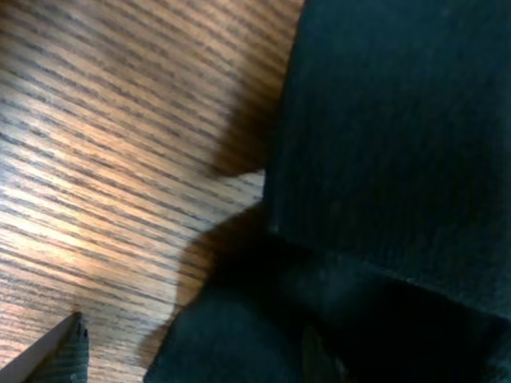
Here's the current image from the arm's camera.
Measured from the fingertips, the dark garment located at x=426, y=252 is 5.3 centimetres away.
